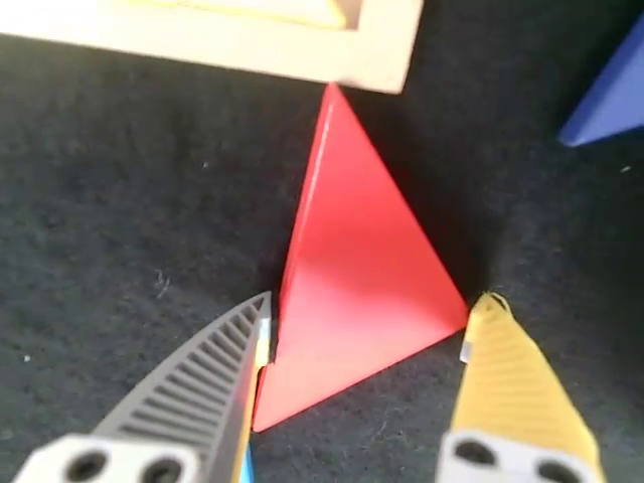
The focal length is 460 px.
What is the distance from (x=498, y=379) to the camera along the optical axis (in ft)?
0.304

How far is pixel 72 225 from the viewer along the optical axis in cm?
12.0

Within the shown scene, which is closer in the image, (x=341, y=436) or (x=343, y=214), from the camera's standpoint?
(x=343, y=214)

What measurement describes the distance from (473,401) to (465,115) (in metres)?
0.060

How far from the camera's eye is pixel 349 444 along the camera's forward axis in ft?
0.457

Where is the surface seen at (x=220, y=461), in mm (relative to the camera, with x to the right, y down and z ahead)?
(-15, 38, 79)

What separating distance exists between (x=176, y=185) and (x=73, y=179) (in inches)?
1.02

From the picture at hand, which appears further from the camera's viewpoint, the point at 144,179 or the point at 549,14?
the point at 144,179

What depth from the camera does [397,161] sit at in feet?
0.351

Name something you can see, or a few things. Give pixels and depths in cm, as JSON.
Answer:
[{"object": "red triangle", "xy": [352, 283], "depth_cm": 11.6}]

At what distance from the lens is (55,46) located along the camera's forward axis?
10.2cm

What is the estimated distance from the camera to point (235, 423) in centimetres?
8.9

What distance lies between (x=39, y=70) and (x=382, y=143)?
80 millimetres

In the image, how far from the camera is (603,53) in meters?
0.094

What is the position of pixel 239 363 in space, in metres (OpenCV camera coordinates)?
(-0.015, 0.027, 0.098)

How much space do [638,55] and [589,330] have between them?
0.224 feet

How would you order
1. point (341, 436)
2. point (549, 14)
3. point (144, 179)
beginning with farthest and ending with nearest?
point (341, 436)
point (144, 179)
point (549, 14)

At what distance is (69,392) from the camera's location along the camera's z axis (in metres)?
0.143
